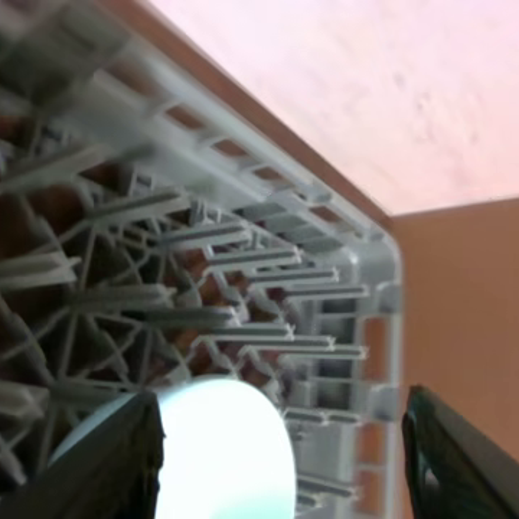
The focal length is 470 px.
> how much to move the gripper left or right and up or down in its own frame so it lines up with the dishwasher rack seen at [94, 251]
It's 4.3 inches to the left and 1.7 inches down in the gripper's frame.
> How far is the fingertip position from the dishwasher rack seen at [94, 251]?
About 8.7 inches from the dishwasher rack.
